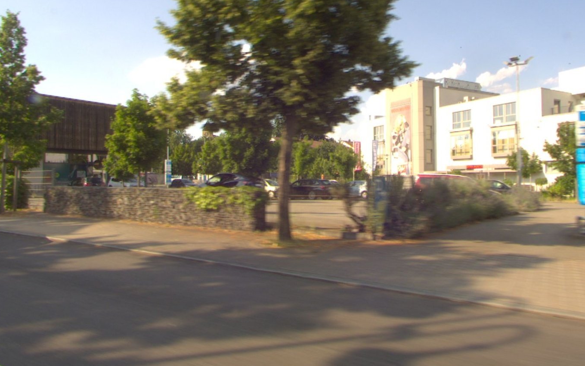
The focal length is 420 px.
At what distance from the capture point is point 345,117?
9.69 metres

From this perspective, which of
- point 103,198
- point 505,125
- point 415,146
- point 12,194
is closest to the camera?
point 103,198

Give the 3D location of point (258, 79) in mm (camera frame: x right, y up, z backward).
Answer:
(-658, 1887, -7981)

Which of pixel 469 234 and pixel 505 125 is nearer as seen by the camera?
pixel 469 234

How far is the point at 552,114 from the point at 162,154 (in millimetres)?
47445

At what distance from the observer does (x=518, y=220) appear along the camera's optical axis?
1518 cm

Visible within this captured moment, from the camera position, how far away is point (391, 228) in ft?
29.4

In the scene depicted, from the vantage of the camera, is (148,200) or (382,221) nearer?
(382,221)

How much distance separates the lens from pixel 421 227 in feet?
28.8

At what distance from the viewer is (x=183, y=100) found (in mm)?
8618

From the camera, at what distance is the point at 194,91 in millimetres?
9090

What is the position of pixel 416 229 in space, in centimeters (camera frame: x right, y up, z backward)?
(255, -93, -874)

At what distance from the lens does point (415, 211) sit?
28.4 ft

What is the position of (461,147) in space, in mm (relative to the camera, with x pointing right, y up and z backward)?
(24237, 4974, -60037)

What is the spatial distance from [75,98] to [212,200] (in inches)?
1762

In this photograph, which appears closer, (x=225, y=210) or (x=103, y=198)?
(x=225, y=210)

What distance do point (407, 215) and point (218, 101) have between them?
15.0ft

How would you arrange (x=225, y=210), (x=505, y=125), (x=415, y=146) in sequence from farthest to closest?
(x=415, y=146), (x=505, y=125), (x=225, y=210)

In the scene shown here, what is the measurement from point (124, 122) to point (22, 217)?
10735 millimetres

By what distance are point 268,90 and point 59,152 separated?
50097 mm

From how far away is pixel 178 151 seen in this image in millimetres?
69655

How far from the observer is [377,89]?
30.4 feet

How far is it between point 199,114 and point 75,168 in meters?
49.4
